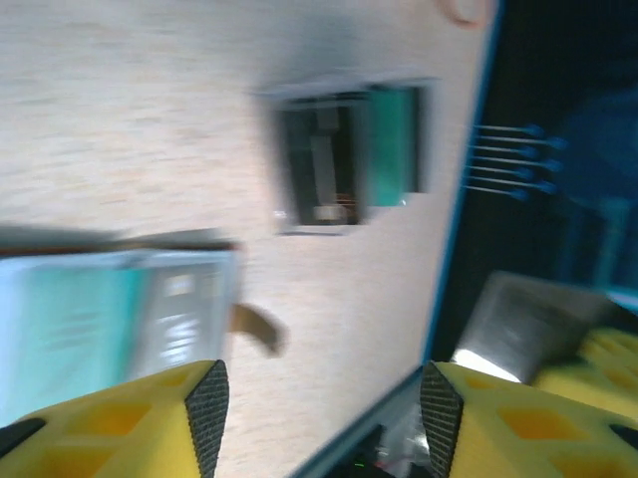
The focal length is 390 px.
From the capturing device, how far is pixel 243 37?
232 mm

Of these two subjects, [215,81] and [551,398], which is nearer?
[551,398]

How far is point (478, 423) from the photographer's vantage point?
6.5 centimetres

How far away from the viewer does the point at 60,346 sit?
169 millimetres

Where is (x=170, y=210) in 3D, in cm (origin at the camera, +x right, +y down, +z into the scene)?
(-8.3, -1.6, 21.7)

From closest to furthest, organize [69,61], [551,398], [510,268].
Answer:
1. [551,398]
2. [69,61]
3. [510,268]

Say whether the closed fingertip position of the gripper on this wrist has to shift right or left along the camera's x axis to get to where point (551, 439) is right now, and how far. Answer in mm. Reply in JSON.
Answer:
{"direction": "right", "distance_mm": 34}

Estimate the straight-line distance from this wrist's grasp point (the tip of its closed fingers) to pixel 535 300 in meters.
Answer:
0.093

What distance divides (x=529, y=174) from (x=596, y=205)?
0.111 meters

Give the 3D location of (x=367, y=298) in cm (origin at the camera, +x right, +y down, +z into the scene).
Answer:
(5.7, 7.0, 45.5)

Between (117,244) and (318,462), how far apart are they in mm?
370

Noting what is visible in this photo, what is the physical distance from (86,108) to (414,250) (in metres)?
0.457

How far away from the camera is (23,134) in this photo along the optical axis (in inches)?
6.05

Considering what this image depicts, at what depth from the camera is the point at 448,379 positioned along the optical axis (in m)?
0.079

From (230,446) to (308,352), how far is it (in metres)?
0.106

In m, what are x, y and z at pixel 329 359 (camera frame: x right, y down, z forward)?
(0.011, 0.129, 0.412)

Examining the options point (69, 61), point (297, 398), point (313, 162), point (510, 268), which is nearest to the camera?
point (69, 61)

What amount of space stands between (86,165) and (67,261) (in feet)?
0.145

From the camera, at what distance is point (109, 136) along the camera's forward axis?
18.1 centimetres

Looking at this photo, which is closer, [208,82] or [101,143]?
[101,143]

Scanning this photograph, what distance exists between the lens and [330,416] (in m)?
0.444

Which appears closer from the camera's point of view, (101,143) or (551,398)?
(551,398)

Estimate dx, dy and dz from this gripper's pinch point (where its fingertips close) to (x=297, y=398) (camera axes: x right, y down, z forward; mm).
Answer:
(-22, 121, 281)

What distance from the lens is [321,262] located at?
357 mm

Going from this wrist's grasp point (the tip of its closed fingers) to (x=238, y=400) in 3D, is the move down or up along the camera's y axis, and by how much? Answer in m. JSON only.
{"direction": "down", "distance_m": 0.092}

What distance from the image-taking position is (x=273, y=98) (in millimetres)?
260
